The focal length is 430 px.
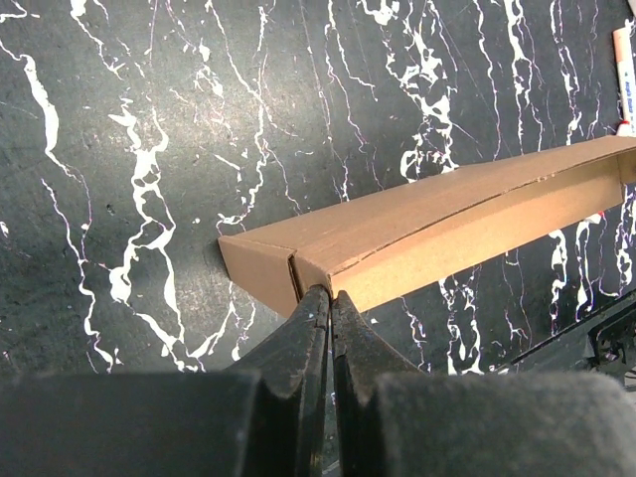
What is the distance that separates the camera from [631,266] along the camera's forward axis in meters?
0.464

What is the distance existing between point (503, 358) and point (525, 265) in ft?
0.292

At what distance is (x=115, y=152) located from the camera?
24.8cm

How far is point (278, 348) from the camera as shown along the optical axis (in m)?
0.089

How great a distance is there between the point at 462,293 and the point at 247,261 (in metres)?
0.212

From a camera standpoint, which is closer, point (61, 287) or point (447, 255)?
point (447, 255)

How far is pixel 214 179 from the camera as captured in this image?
10.70 inches

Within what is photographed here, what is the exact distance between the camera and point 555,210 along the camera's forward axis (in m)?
0.205

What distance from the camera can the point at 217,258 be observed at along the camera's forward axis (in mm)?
277

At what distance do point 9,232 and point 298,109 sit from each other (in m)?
0.181

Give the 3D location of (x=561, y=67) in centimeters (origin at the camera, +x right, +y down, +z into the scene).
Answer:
(22.7, -15.9, 38.7)

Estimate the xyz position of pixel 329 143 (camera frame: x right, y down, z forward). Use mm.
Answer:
(8, -66, 301)

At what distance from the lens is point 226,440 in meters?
0.031

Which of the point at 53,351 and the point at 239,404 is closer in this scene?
the point at 239,404

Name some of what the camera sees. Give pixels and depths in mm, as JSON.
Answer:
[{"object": "paper box", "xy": [439, 230], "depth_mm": 177}]

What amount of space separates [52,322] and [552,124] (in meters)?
0.423

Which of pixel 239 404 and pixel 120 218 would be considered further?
pixel 120 218

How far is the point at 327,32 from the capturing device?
0.960 feet
